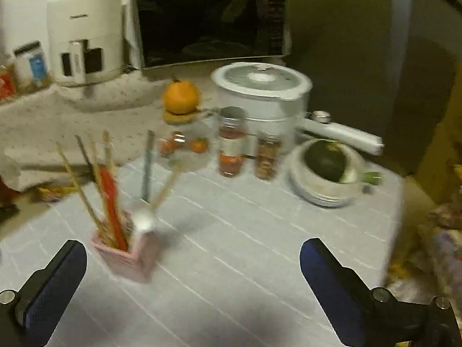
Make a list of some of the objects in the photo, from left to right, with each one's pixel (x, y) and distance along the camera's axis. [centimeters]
red utensil: [108, 185], 34.1 cm
pink utensil holder: [137, 265], 32.6 cm
orange pumpkin: [180, 97], 50.2 cm
glass jar: [232, 129], 49.0 cm
glass jar: [269, 146], 50.1 cm
white pot: [273, 98], 48.2 cm
white pot: [320, 191], 44.5 cm

